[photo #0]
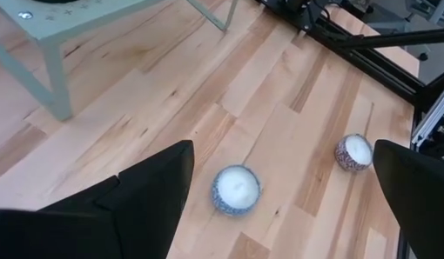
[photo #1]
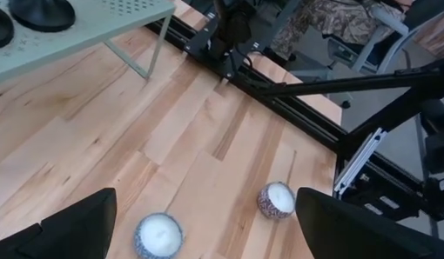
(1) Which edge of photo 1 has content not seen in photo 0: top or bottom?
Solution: top
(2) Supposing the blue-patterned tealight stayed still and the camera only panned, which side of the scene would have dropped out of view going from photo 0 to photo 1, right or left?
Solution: left
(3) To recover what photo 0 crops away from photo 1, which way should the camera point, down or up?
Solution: up
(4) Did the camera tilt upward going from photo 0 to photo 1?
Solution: yes
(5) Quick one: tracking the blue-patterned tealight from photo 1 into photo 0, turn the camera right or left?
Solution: right
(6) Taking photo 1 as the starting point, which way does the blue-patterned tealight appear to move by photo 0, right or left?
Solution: right
